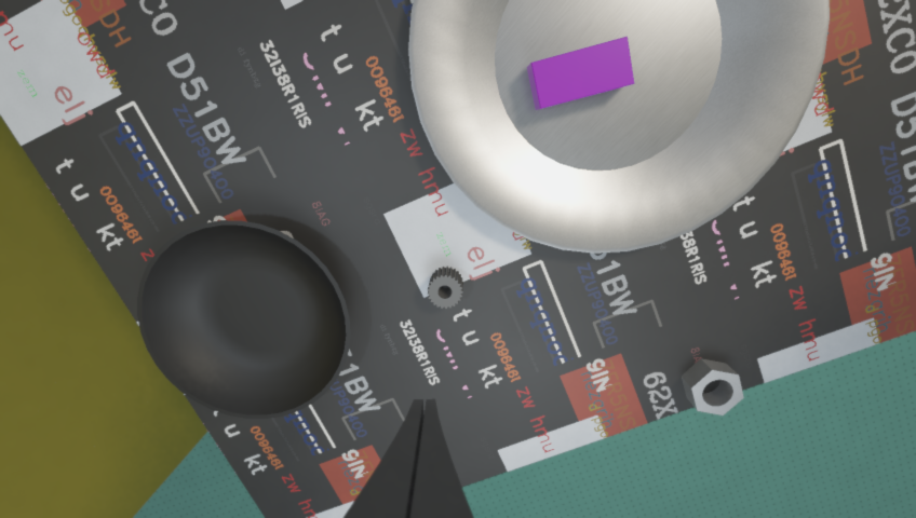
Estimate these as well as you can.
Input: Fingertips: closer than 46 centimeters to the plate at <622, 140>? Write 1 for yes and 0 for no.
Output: 1
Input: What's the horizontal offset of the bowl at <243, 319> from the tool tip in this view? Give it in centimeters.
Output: left 13.7 centimeters
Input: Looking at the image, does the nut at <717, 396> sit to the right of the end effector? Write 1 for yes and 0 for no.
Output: 1
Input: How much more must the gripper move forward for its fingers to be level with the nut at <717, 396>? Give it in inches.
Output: about 6.0 inches
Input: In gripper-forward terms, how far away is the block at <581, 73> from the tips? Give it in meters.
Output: about 0.134 meters
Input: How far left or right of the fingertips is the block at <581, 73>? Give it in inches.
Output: right 3.3 inches
